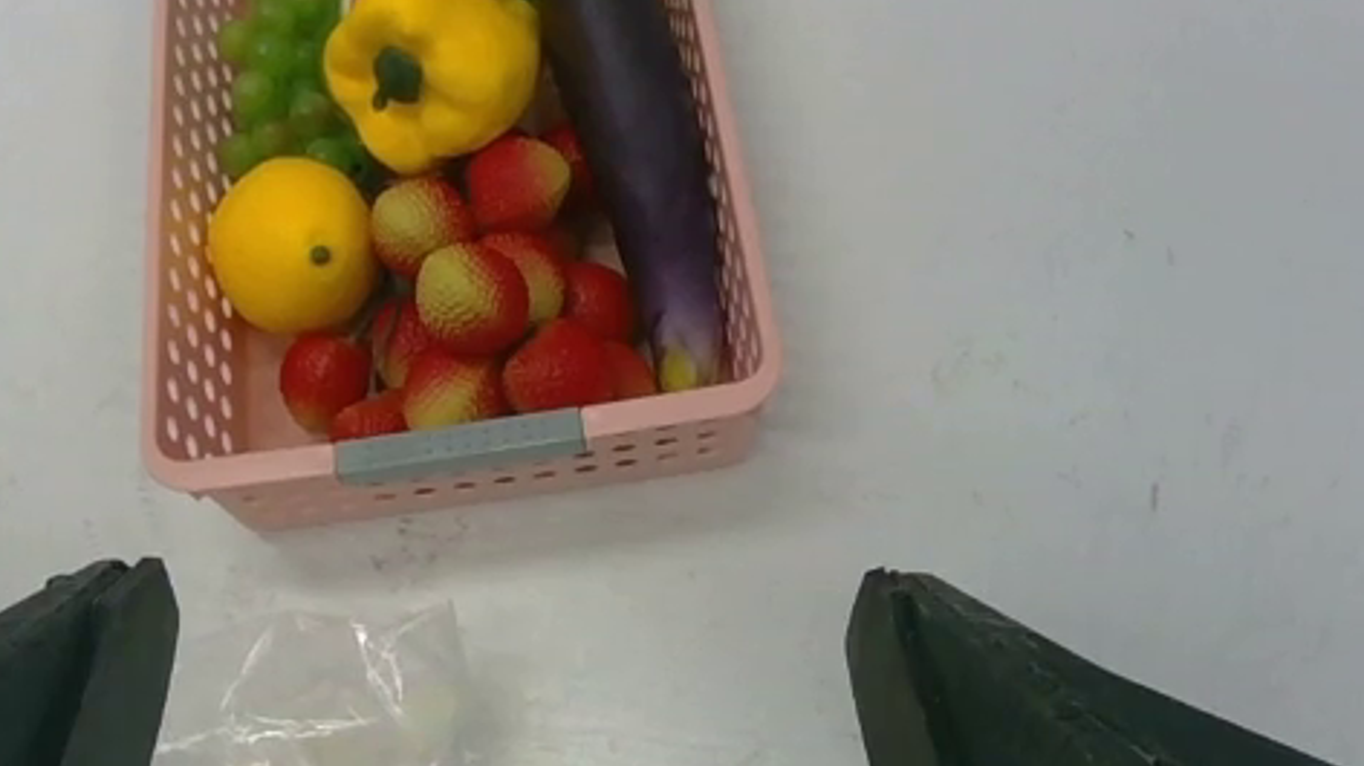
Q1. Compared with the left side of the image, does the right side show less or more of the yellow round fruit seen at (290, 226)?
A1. Less.

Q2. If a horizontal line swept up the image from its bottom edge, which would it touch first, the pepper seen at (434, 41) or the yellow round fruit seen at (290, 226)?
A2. The yellow round fruit.

